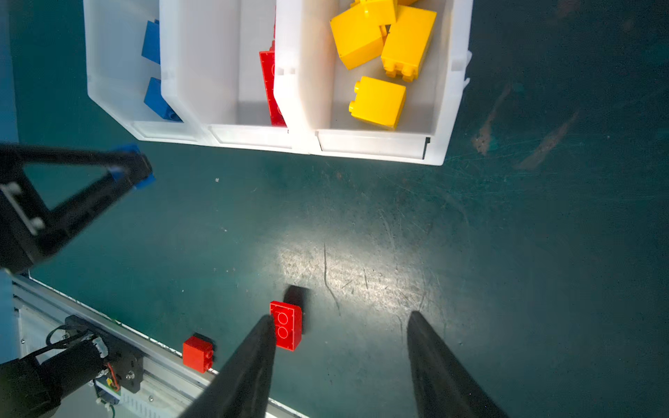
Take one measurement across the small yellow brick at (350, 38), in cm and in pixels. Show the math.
Real size ≈ 3.7 cm
Edge pixels: (336, 46), (377, 25)
Size in the image = √((377 − 336)² + (46 − 25)²) = 46 px
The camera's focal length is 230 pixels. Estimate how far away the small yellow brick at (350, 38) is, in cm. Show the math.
Depth = focal length × real size ÷ size in the image = 230 × 3.7 ÷ 46 = 18.5 cm
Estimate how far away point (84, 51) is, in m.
0.360
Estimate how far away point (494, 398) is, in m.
0.223
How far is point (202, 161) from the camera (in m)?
0.308
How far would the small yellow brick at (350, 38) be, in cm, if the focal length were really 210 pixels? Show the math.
Depth = focal length × real size ÷ size in the image = 210 × 3.7 ÷ 46 = 16.9 cm
